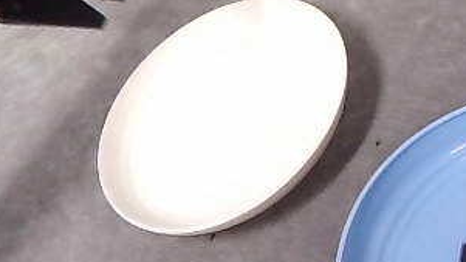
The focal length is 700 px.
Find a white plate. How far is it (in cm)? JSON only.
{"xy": [229, 110], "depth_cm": 50.6}
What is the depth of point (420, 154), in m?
0.387
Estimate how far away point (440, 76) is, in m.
0.437
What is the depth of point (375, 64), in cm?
47.3
